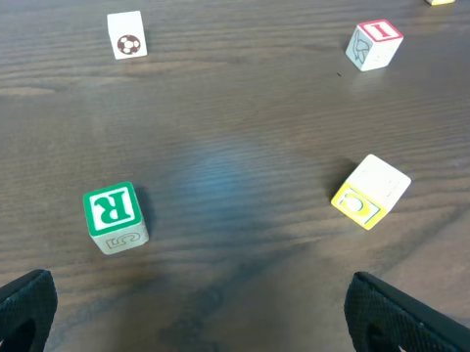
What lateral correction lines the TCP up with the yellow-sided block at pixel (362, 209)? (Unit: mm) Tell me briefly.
It comes to 104 mm to the right.

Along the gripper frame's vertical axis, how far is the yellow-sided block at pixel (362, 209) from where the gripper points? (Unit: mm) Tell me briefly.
Move the gripper 34 mm down.

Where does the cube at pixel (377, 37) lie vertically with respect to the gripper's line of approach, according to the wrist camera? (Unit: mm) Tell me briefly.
About 60 mm up.

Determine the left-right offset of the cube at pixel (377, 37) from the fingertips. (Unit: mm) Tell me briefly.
Roughly 154 mm to the right.

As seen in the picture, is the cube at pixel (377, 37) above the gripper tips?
Yes.

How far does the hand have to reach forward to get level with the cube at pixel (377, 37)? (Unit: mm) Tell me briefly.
Something like 225 mm.

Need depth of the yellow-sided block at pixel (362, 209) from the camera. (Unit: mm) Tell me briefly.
It's roughly 198 mm from the lens.

